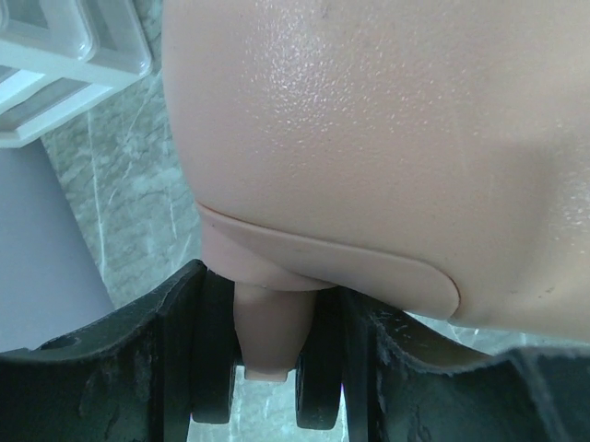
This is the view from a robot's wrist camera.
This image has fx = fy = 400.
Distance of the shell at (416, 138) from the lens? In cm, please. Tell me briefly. From the lens, the shell at (416, 138) is about 7.6 cm away.
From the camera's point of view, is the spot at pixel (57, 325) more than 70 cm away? No
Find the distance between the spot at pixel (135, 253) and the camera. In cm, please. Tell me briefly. Measured from the camera, the spot at pixel (135, 253) is 35.8 cm away.
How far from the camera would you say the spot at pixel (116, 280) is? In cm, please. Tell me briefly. The camera sees the spot at pixel (116, 280) at a depth of 36.9 cm.
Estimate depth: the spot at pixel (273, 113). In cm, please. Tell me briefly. Measured from the camera, the spot at pixel (273, 113) is 7.8 cm away.
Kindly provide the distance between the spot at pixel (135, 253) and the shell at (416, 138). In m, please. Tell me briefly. Straight-line distance, the spot at pixel (135, 253) to the shell at (416, 138): 0.331 m.
